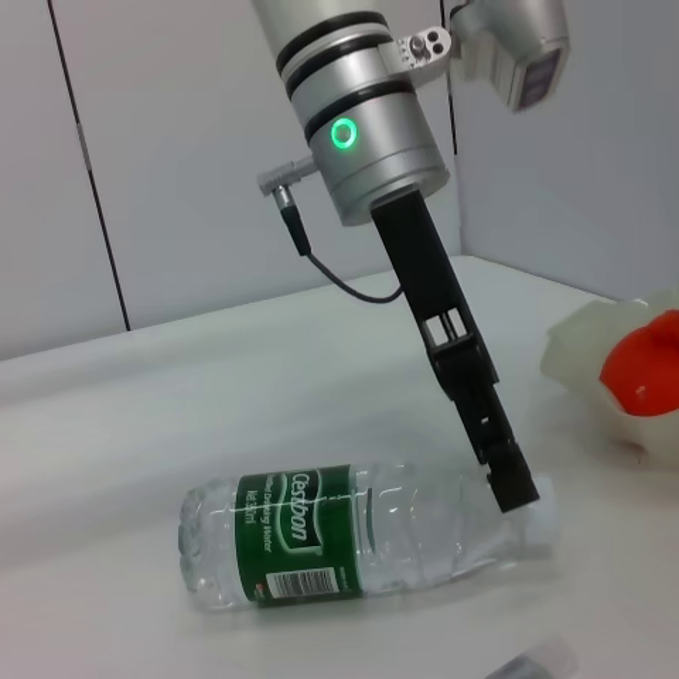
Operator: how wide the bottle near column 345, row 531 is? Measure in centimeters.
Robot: 6.0 centimeters
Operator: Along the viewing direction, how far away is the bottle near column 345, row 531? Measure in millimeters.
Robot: 390 millimeters
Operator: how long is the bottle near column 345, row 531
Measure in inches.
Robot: 7.0 inches
